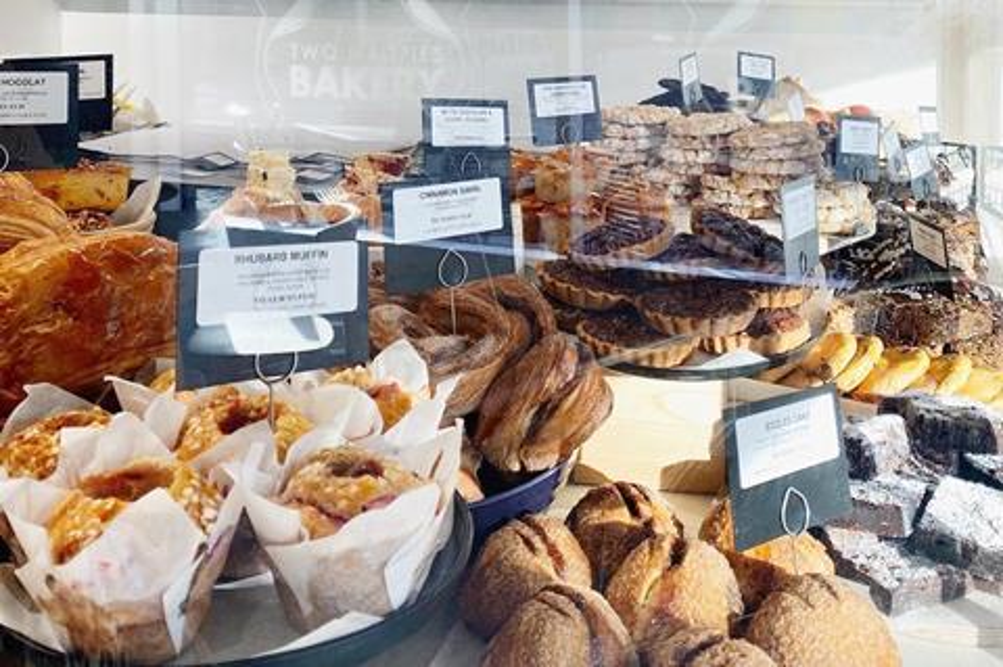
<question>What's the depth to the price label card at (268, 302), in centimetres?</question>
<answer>79.7 cm</answer>
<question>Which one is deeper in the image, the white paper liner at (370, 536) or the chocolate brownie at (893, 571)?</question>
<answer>the chocolate brownie</answer>
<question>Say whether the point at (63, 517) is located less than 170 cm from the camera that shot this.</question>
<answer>yes</answer>
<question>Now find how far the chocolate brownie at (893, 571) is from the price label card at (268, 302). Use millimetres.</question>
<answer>421 mm</answer>
